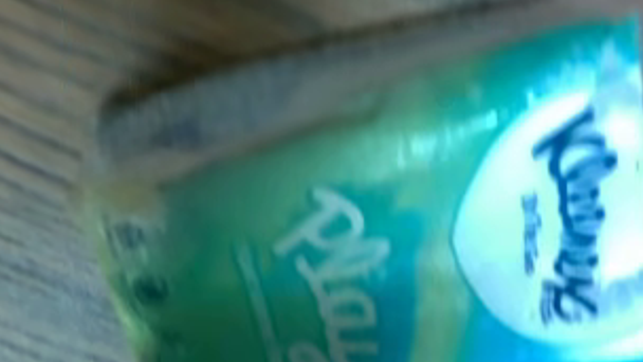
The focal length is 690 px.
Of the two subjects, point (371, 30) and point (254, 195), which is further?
point (371, 30)

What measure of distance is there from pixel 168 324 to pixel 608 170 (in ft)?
0.192

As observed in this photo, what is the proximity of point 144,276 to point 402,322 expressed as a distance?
35 mm

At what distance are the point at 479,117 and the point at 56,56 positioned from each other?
0.065 meters

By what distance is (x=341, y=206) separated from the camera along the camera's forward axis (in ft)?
0.287

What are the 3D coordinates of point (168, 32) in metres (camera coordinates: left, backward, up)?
(0.024, -0.106, 0.023)

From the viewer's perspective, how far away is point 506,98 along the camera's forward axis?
0.283 ft

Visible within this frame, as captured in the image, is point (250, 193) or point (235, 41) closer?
point (250, 193)

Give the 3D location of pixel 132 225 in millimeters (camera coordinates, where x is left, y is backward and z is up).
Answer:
(25, -87, -6)

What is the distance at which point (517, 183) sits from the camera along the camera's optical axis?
0.293ft

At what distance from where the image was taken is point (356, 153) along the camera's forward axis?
0.284 feet

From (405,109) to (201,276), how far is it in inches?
1.30

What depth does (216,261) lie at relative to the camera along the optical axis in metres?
0.088

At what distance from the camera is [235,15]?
10.6 centimetres

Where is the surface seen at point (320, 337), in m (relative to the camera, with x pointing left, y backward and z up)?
(0.000, -0.093, -0.021)

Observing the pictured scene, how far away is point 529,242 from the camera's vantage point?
93 millimetres

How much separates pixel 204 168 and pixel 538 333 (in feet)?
0.164

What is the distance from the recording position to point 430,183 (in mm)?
88

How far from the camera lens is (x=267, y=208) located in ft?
0.285

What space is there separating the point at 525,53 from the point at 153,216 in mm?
49

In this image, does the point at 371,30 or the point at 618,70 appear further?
the point at 371,30
